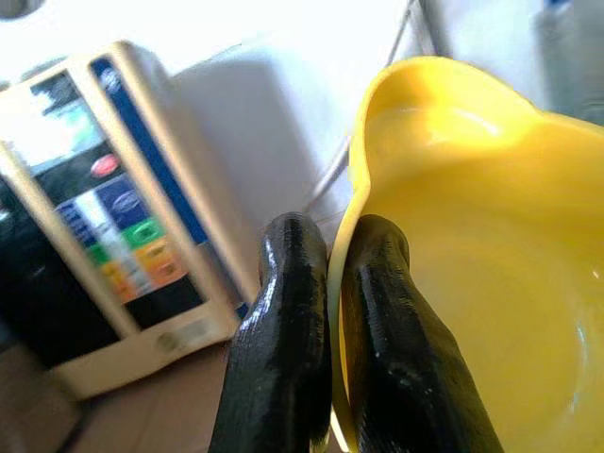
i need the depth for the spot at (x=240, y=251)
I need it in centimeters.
34.9 centimeters.

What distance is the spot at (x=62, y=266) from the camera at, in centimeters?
32.6 centimeters.

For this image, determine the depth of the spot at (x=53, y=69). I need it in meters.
0.287 meters.

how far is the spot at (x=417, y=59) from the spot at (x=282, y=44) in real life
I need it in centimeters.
37.7 centimeters.

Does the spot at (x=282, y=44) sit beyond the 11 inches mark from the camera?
Yep.

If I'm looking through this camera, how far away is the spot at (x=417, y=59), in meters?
0.112 meters.

